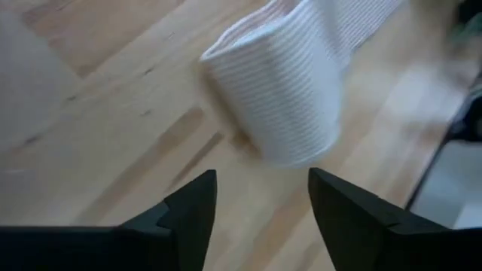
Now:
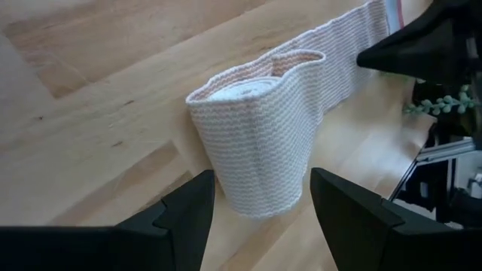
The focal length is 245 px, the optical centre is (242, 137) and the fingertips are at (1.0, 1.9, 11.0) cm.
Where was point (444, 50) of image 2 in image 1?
out of view
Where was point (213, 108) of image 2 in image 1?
[230, 57]
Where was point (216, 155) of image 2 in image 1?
[242, 107]
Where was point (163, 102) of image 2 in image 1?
[181, 64]
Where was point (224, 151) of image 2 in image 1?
[248, 101]
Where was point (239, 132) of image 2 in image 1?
[259, 77]
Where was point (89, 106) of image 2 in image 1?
[112, 80]
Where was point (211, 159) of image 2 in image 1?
[237, 115]
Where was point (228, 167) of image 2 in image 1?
[256, 116]
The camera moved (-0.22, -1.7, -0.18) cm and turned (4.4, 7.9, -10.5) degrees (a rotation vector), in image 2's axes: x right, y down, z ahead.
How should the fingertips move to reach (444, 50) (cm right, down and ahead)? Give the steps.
Match in image 1: out of view, so can't triangulate
Depth ≈ 18.4 cm
Right of the camera ≈ 15.4 cm
Down from the camera ≈ -6.6 cm
Offset = (right, down, depth) - fingertips = (15.4, -6.6, 18.4) - (1.0, 1.9, 11.0) = (14.4, -8.5, 7.4) cm
Is that point where the fingertips would close? no
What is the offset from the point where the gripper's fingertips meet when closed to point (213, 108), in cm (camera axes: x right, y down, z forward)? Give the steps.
Match in image 1: (230, 57)
Lens distortion: small
Corrected for the turn = (230, 57) rotated by (-4.4, -7.9, 10.5) degrees = (210, 73)
Parallax in y = 73 - 108 = -35 px
Pixels from centre = 73 - 137 = -64 px
Depth = (focal length × move down - pixels from centre × move ahead) / parallax = (245 × (-1.7) - (-64) × (-0.18)) / (-35) = (-416.5 - 11.52) / (-35) = -428.02 / (-35) = 12.2 cm
Right of the camera = (x - centre x) × depth / focal length = (213 - 242) × 12.2 / 245 = -1.4 cm
Down from the camera = (y - centre y) × depth / focal length = (108 - 137) × 12.2 / 245 = -1.4 cm
Offset = (right, down, depth) - fingertips = (-1.4, -1.4, 12.2) - (1.0, 1.9, 11.0) = (-2.4, -3.3, 1.2) cm
Is that point where the fingertips would close? no
